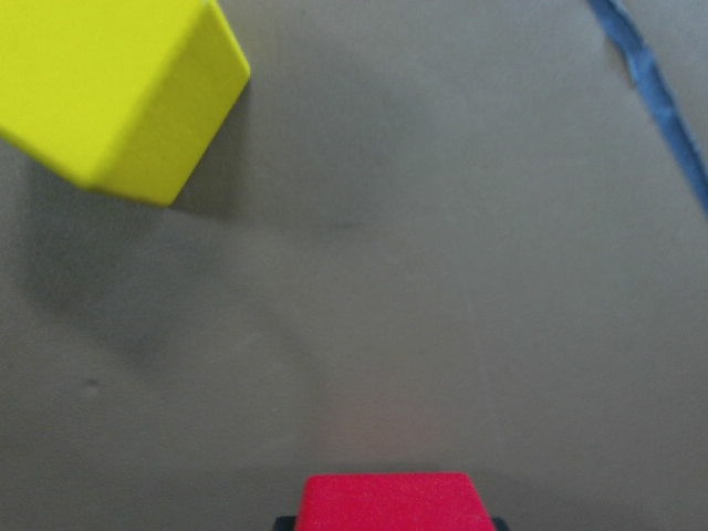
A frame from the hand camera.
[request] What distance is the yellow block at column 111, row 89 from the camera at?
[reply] about 10.5 cm
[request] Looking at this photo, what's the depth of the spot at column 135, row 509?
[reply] about 16.1 cm
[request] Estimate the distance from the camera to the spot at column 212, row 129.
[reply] about 14.9 cm
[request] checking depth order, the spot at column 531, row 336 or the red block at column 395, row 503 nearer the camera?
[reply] the red block at column 395, row 503
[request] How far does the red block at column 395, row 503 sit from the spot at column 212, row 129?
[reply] about 11.7 cm
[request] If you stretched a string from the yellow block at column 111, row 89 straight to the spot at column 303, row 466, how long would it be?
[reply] about 11.9 cm
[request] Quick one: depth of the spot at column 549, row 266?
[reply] about 16.2 cm
